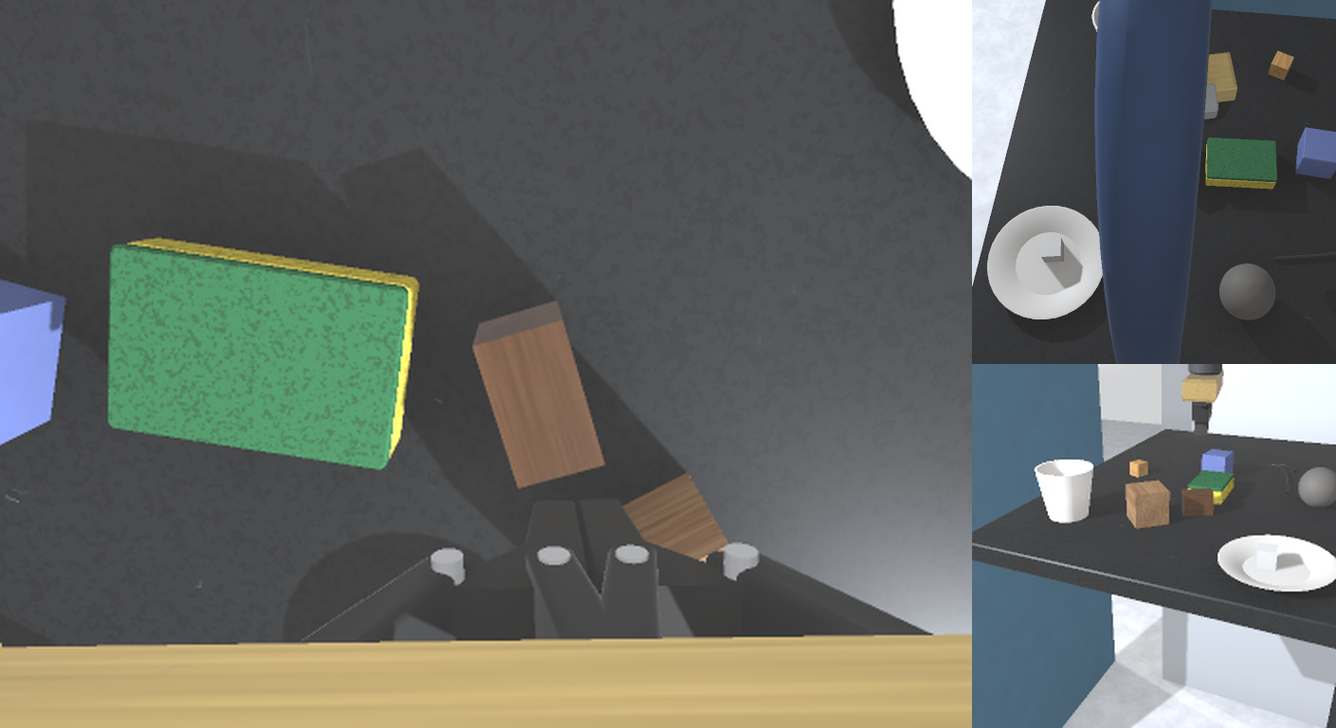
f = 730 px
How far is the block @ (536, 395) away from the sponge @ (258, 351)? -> 8.9 cm
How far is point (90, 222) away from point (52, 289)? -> 2.9 cm
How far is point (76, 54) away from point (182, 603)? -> 20.4 cm
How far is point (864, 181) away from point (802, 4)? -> 5.9 cm
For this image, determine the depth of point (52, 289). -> 26.0 cm
